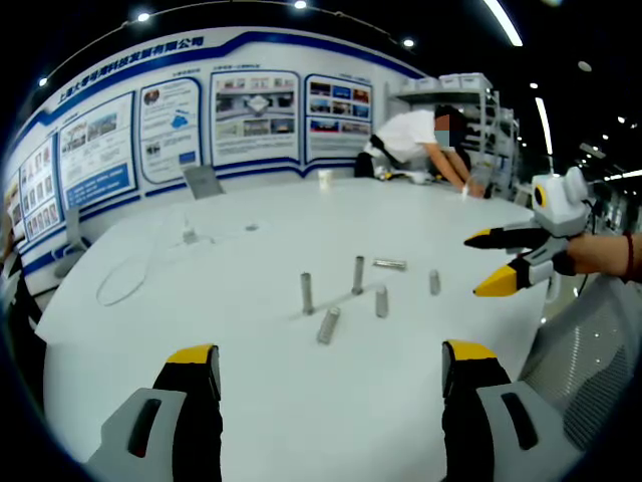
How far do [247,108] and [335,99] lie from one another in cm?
105.2

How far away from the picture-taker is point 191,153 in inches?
63.91

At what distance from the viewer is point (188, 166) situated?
166.3 cm

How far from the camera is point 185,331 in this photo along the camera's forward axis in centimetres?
22.0

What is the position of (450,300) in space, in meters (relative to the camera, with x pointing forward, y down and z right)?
(0.279, 0.083, 0.189)

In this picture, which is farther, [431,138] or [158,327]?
[431,138]

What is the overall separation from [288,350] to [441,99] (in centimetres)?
306.2

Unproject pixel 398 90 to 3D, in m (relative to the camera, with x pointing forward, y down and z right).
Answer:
(2.435, -2.329, 1.073)

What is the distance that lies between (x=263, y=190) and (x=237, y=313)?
85.5 centimetres

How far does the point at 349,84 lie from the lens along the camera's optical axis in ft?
6.836

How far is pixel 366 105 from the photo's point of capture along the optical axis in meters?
2.322

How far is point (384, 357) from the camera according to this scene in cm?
20.2

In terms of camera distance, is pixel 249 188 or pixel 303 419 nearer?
pixel 303 419

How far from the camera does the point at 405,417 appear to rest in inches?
5.35

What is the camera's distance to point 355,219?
1.973ft

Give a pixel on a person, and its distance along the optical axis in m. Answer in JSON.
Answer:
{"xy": [420, 136], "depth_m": 1.203}

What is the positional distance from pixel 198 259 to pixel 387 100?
10.276 feet

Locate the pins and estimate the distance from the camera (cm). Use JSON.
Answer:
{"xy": [306, 292], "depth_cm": 25.3}

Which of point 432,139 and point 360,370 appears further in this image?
point 432,139
